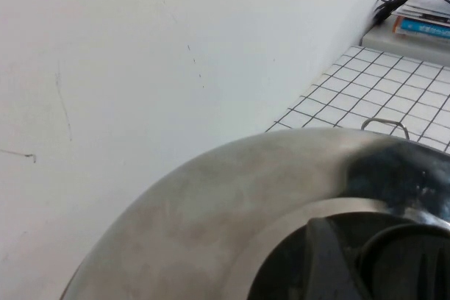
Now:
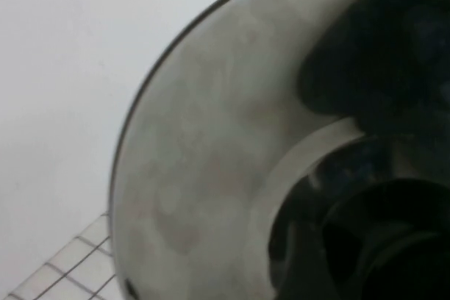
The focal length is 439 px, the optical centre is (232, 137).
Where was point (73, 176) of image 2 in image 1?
[177, 154]
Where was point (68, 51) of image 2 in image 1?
[157, 42]
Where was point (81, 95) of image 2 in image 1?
[174, 81]
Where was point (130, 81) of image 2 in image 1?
[218, 63]
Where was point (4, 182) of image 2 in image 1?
[118, 162]
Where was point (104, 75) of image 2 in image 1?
[192, 60]
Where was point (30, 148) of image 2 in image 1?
[136, 131]
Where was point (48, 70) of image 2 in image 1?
[142, 62]
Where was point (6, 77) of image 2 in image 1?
[108, 72]
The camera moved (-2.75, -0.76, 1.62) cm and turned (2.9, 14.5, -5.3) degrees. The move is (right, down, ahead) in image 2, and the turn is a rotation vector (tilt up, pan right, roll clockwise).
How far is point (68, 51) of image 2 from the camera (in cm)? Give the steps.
In image 1: (157, 42)
Lens distortion: small
Corrected for the turn = (157, 42) rotated by (-2.9, -14.5, 5.3) degrees = (45, 46)
Disparity in x = 45 - 68 = -23 px
Pixels from centre = 45 - 232 = -187 px
Depth = (focal length * move right - pixels from centre * move ahead) / disparity = (439 * (-2.75) - (-187) * 1.62) / (-23) = (-1207.25 - (-302.94)) / (-23) = -904.31 / (-23) = 39.3 cm
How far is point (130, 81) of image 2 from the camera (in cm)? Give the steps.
In image 1: (218, 63)
Lens distortion: small
Corrected for the turn = (218, 63) rotated by (-2.9, -14.5, 5.3) degrees = (110, 77)
Disparity in x = 110 - 130 = -20 px
Pixels from centre = 110 - 232 = -122 px
Depth = (focal length * move right - pixels from centre * move ahead) / disparity = (439 * (-2.75) - (-122) * 1.62) / (-20) = (-1207.25 - (-197.64)) / (-20) = -1009.61 / (-20) = 50.5 cm
